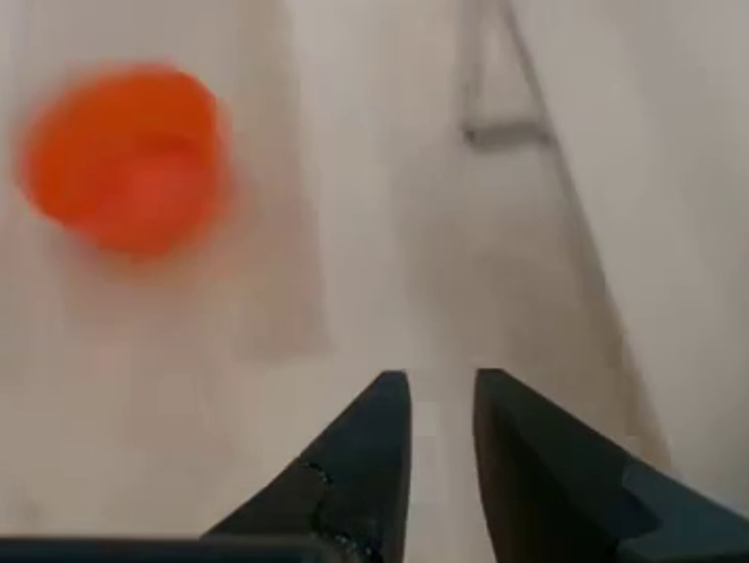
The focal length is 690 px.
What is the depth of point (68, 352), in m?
0.382
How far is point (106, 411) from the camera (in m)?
0.366
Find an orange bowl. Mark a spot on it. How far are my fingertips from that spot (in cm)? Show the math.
Where the fingertips would meet: at (437, 396), depth ≈ 10.9 cm
Orange bowl: at (125, 140), depth ≈ 44.2 cm
Ahead = object depth - fingertip depth = 44.2 - 10.9 = 33.3 cm
Right of the fingertips ≈ -16.9 cm
Down from the fingertips ≈ -10.8 cm
Total distance = √(ahead² + right² + down²) = √(33.3² + (-16.9)² + (-10.8)²) = 38.9 cm
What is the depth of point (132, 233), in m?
0.397
